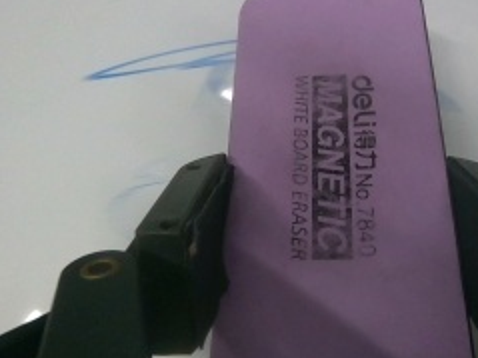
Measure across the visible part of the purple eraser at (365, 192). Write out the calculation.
Real span ≈ 4.2 cm
Edges: (232, 192), (446, 192)
Apparent span = 446 − 232 = 214 px
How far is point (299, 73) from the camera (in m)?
0.097
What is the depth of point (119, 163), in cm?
14.2
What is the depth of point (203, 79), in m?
0.151
